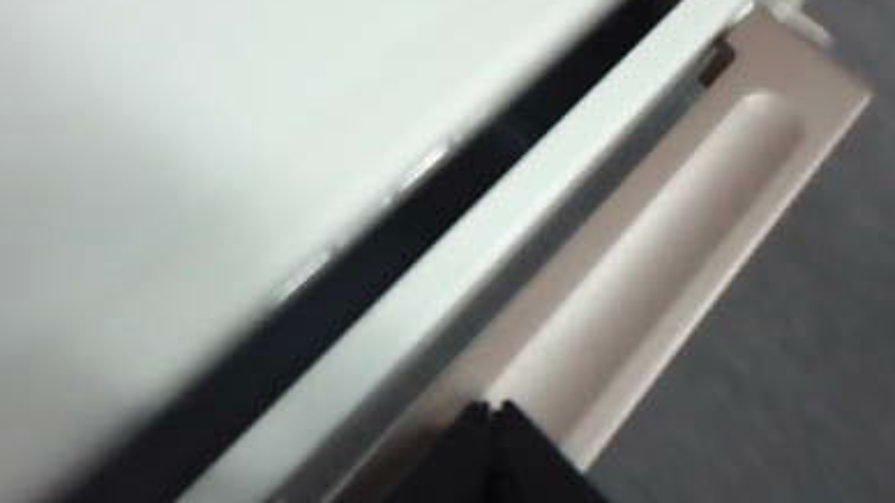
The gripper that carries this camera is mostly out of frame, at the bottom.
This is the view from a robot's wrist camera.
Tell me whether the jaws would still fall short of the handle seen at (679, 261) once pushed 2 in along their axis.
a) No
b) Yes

a) No

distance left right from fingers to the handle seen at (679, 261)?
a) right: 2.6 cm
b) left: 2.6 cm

a) right: 2.6 cm

